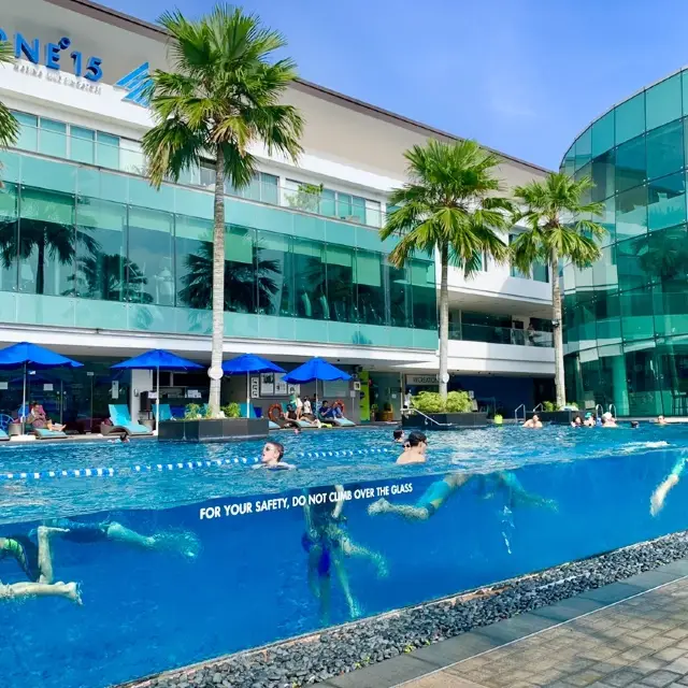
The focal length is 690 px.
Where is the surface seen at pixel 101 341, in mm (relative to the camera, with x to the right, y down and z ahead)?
(-7289, -81, 20844)

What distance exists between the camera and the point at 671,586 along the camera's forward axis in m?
5.98

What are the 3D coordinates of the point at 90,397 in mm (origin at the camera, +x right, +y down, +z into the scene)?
(-8634, 1815, 23641)

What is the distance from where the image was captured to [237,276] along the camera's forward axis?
24438 mm

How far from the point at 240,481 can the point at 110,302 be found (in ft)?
43.3

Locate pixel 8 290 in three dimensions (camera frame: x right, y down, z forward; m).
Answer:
(-9.34, -1.48, 19.27)

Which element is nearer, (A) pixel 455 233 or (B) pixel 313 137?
(A) pixel 455 233

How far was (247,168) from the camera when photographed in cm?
2008

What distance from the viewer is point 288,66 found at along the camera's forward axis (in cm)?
1905

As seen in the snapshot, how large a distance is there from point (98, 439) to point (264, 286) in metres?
8.41

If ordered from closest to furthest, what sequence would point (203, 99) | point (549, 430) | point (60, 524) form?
point (60, 524)
point (203, 99)
point (549, 430)

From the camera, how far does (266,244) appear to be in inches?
993

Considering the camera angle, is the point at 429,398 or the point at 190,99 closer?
the point at 190,99

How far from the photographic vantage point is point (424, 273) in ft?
100

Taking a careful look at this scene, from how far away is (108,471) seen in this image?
11.7 meters

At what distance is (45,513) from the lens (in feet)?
22.9

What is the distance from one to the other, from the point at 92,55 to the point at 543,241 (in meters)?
18.5

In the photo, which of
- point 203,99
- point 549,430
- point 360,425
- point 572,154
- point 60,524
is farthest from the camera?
point 572,154

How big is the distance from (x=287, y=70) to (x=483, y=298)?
20.6 m

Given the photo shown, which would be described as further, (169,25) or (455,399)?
(455,399)

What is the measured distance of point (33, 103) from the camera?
23.0 meters

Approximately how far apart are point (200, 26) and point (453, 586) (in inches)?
650

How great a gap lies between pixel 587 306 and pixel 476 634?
30.3 metres
